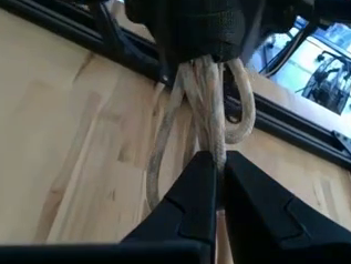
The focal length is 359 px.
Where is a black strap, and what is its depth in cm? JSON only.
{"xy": [198, 14], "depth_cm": 9.9}
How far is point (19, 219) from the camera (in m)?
0.336
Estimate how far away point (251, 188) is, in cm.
7.8
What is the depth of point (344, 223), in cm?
58.1
